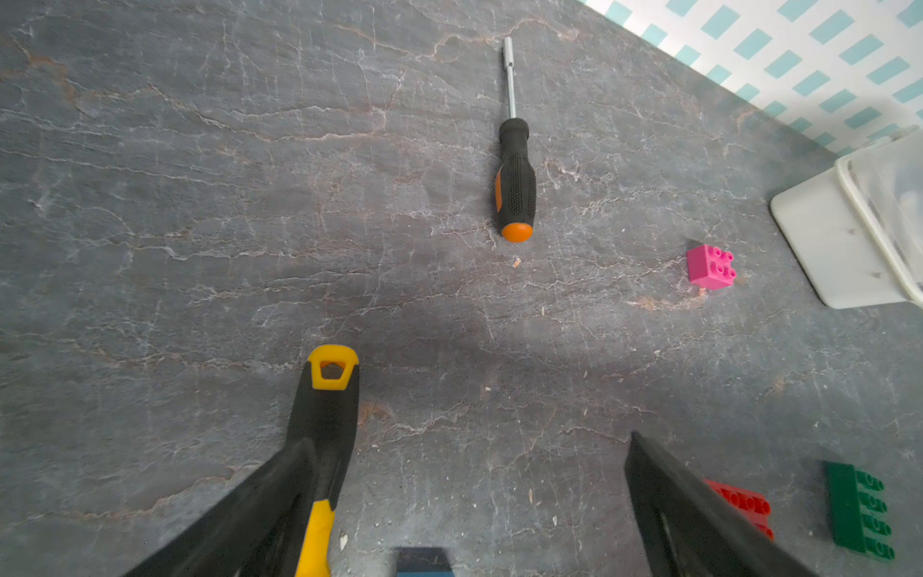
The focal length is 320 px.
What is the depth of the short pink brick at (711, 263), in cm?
28.4
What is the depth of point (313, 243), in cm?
20.0
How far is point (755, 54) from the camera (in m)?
0.433
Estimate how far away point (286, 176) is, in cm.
20.7
